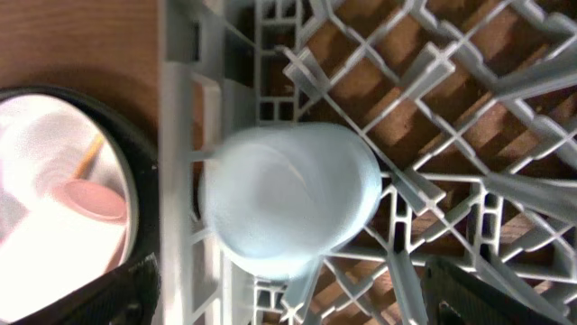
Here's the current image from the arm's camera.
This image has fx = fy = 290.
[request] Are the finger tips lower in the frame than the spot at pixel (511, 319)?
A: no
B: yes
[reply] A
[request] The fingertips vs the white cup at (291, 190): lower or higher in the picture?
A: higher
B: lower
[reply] B
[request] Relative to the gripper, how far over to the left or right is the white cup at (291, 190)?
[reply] right by 2 mm
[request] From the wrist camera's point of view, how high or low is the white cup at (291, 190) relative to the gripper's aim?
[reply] up by 17 mm
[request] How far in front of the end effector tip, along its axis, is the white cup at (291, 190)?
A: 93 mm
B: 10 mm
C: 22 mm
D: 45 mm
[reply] C
